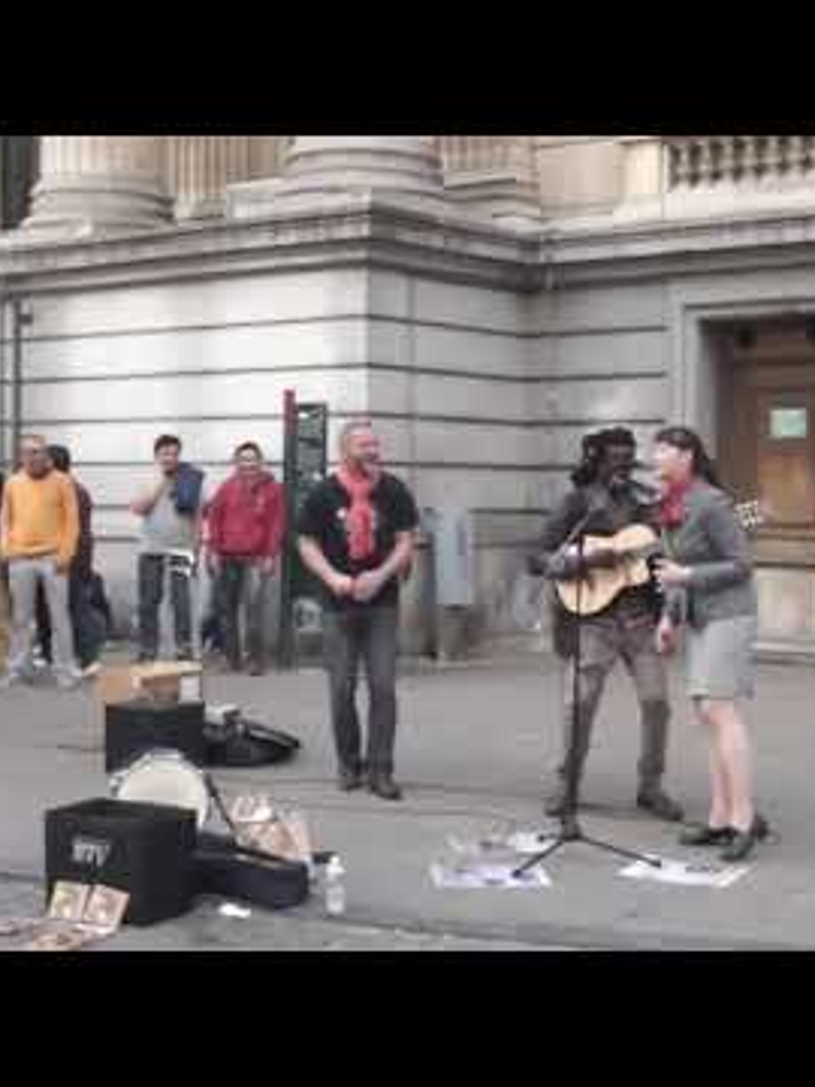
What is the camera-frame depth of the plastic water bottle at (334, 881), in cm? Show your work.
Edge pixels: (336, 855), (335, 915)
Physical size across the line of sight ≈ 23.2 cm
Size in the image = √((336 - 335)² + (915 - 855)²) = 60 px
Focal length ≈ 1790 px
Depth = focal length · physical size / size in the image = 1790 · 23.2 / 60 = 692.1 cm
